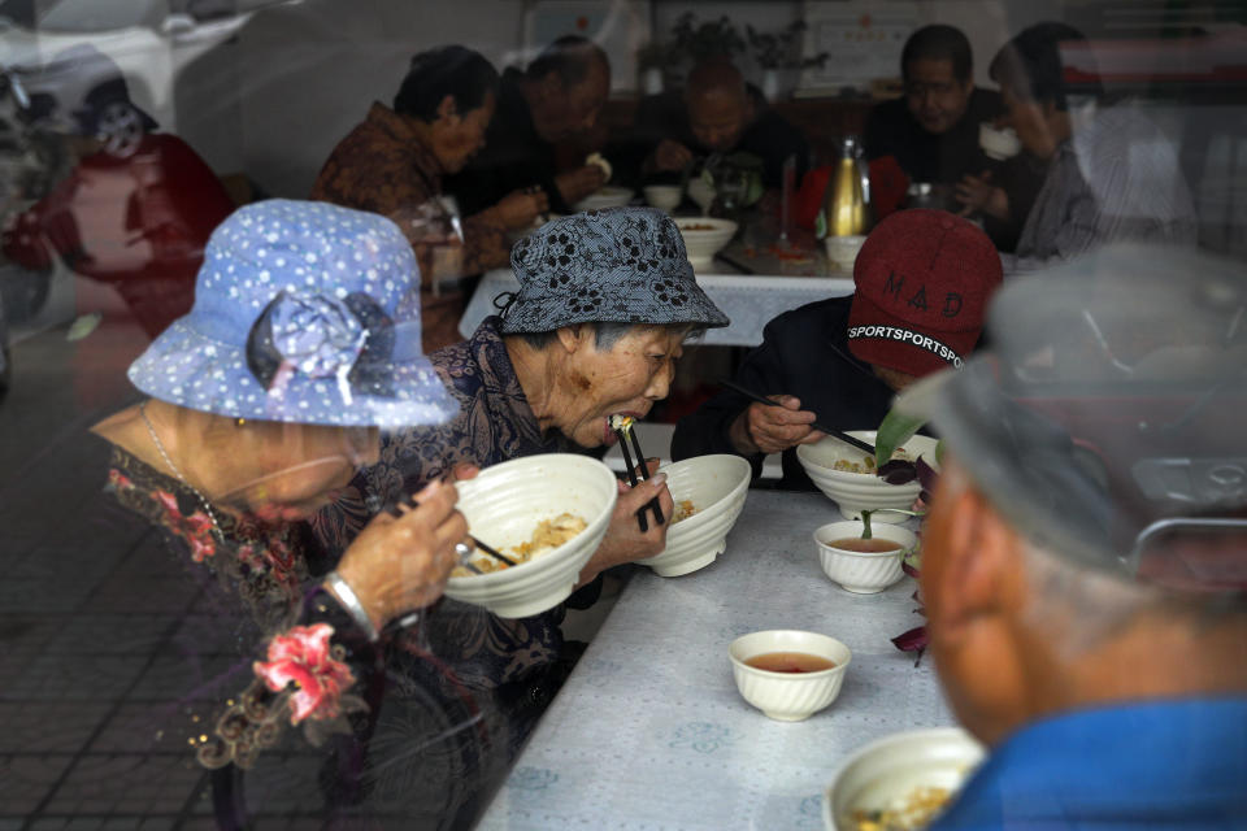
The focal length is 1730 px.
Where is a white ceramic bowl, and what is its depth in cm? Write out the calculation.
Position in the image: (517, 520)
Endpoints: (483, 605), (579, 456)
Span in the image = √((579 - 483)² + (605 - 456)²) = 177 px
True span ≈ 15.7 cm
Depth = focal length × true span / span in the image = 1730 × 15.7 / 177 = 153.5 cm
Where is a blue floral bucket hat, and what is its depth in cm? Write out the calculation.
Position in the image: (300, 325)
Endpoints: (139, 356), (417, 322)
Span in the image = √((417 - 139)² + (356 - 322)²) = 280 px
True span ≈ 22.0 cm
Depth = focal length × true span / span in the image = 1730 × 22.0 / 280 = 135.9 cm
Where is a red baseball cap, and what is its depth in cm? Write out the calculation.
Position in the image: (921, 291)
Endpoints: (886, 366), (956, 216)
Span in the image = √((956 - 886)² + (366 - 216)²) = 166 px
True span ≈ 19.1 cm
Depth = focal length × true span / span in the image = 1730 × 19.1 / 166 = 199.1 cm
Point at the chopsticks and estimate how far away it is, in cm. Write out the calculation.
Position in the image: (813, 425)
Endpoints: (722, 381), (873, 451)
Span in the image = √((873 - 722)² + (451 - 381)²) = 166 px
True span ≈ 19.7 cm
Depth = focal length × true span / span in the image = 1730 × 19.7 / 166 = 205.3 cm
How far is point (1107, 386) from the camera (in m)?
1.10
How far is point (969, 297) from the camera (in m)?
1.95
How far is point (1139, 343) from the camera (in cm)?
111.2
